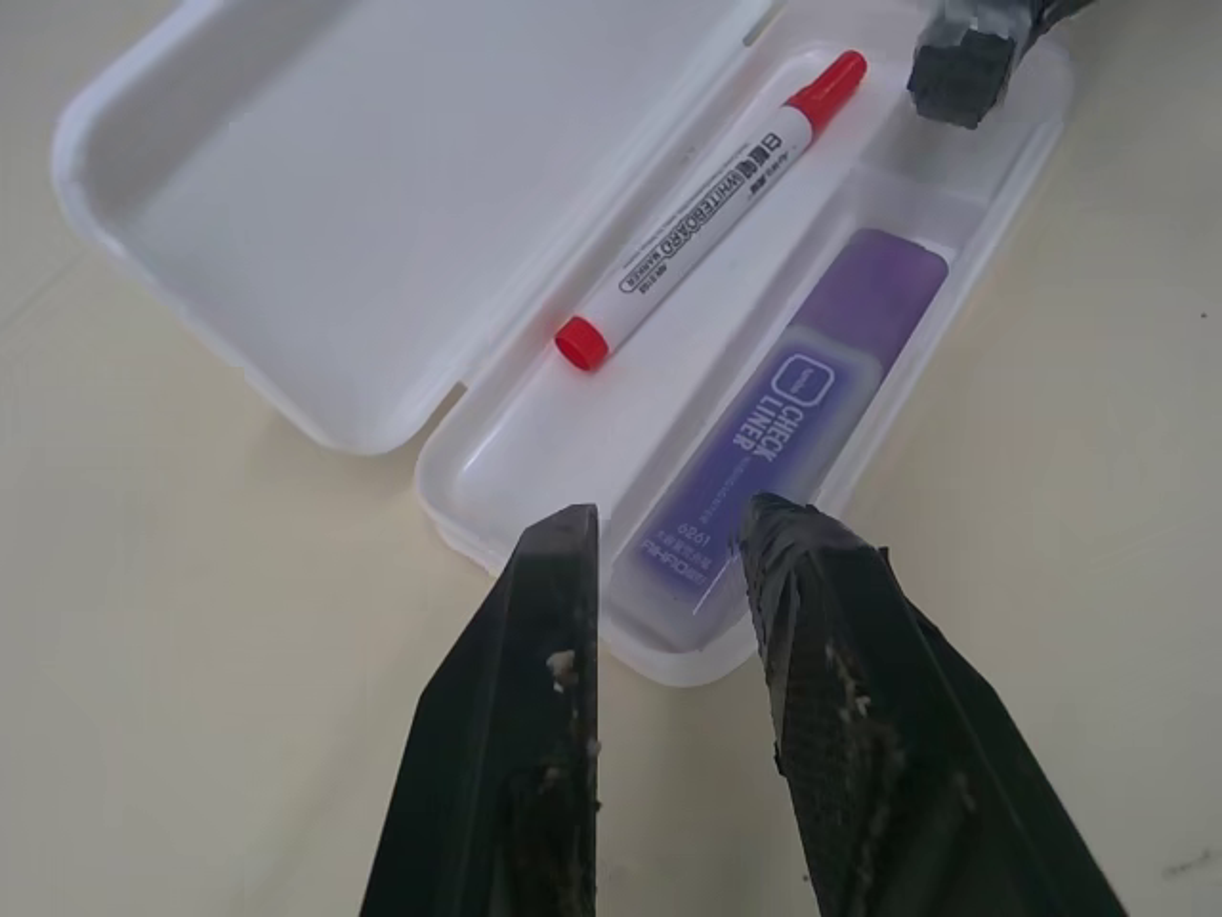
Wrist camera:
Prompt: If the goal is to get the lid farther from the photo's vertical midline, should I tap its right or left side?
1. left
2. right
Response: 2.

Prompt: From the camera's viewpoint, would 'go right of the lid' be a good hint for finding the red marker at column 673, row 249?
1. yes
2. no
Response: 1.

